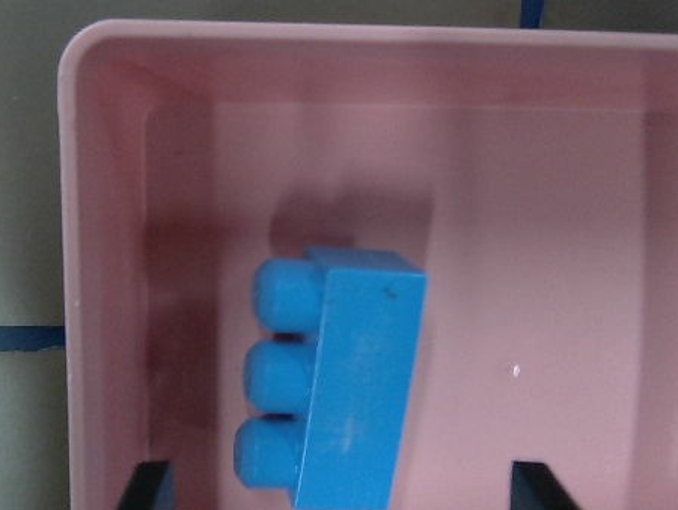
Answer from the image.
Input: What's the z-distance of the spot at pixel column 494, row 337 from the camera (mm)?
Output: 314 mm
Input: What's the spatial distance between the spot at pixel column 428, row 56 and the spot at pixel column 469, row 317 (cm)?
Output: 14.2 cm
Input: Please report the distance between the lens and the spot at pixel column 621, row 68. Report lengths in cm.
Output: 22.1 cm
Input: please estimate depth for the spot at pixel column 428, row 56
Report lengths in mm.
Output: 199 mm
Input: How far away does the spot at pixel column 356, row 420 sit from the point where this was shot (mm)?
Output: 259 mm
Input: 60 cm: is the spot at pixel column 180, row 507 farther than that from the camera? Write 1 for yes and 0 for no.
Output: 0
